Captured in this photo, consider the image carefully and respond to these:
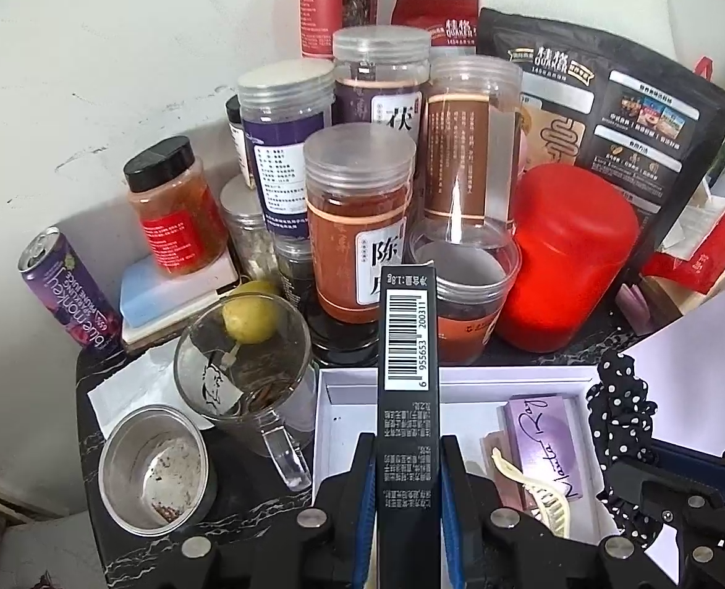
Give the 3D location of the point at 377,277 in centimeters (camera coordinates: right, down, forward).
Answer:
(0.9, -1.0, 22.5)

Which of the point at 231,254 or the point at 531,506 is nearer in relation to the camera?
the point at 531,506

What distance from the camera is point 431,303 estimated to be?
11.4 cm

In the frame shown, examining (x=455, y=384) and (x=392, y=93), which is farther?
(x=455, y=384)

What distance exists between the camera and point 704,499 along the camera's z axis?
72mm

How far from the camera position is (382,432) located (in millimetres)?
100

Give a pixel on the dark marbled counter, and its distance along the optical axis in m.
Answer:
[90, 427], 0.289 m

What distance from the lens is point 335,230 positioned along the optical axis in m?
0.197

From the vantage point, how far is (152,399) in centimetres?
27.8

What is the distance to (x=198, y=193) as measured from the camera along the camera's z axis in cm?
28.1

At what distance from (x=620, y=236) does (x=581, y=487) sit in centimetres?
19.2

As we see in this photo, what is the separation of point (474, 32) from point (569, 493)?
0.408 meters

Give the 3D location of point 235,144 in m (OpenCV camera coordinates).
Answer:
(-0.105, -0.124, 0.282)

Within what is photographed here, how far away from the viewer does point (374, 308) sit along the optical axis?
0.810ft

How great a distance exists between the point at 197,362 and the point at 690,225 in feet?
1.492

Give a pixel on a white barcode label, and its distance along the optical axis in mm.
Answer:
[407,342], 109 mm

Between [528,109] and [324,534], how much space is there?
0.341m

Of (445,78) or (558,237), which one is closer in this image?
(445,78)

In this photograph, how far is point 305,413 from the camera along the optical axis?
230 mm
